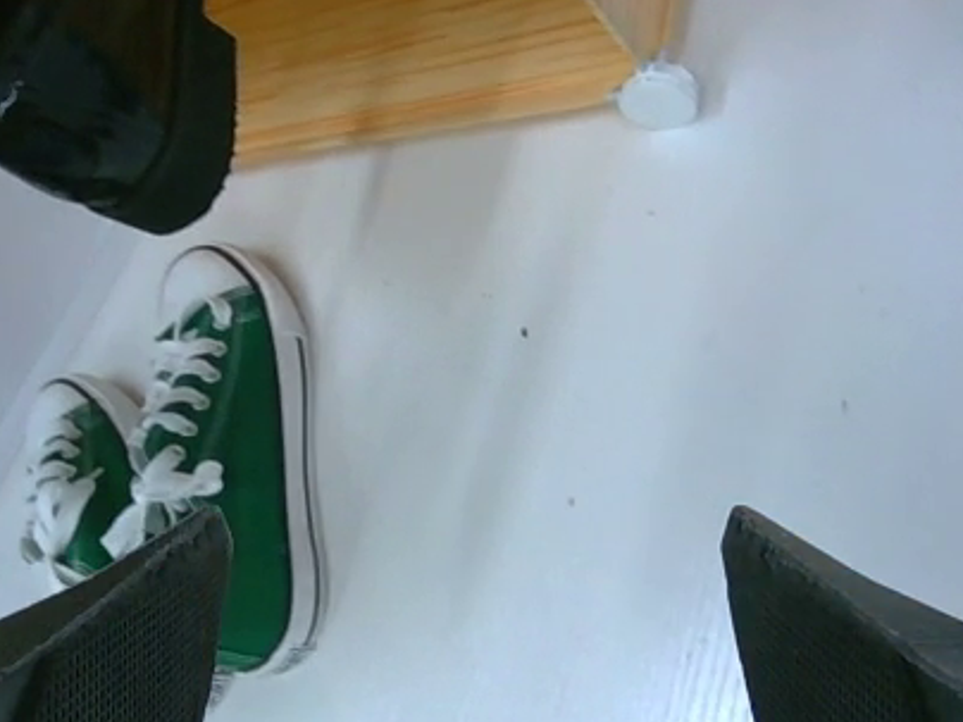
> In this photo, would you say the black shoe at (x=94, y=70) is down or up from the green sneaker at (x=220, y=439)? Format: JSON
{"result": "up"}
> In the picture, would the green sneaker at (x=220, y=439) be moved right or left to get to the white round corner connector at (x=661, y=98)? Format: JSON
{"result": "right"}
> With the green sneaker at (x=220, y=439) as the fixed target, is the white round corner connector at (x=661, y=98) moved down or up in the image? Format: JSON
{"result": "down"}
> The white round corner connector at (x=661, y=98) stays where it is. Does the black shoe at (x=94, y=70) need to be moved left or right to reach it? Format: JSON
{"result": "right"}
